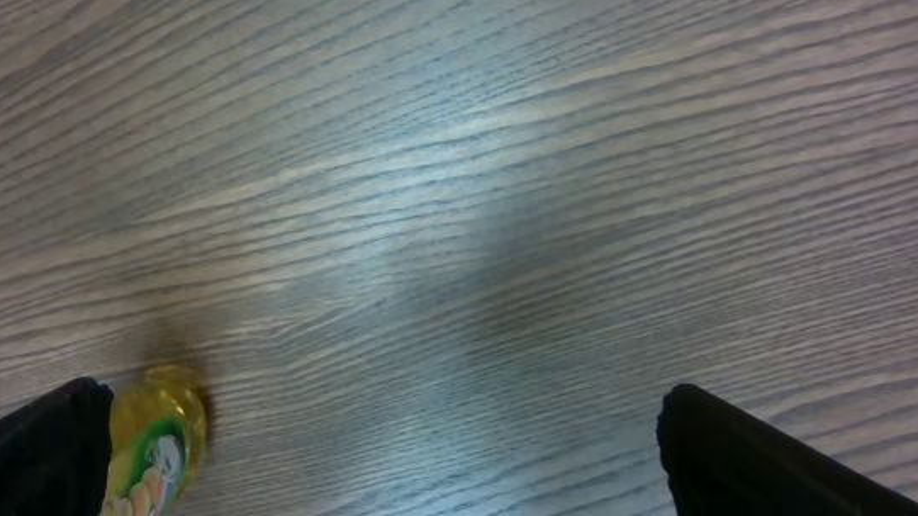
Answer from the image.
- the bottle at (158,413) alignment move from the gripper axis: Left: 10.8 centimetres, then down: 11.5 centimetres.
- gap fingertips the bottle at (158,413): 19.4 centimetres.
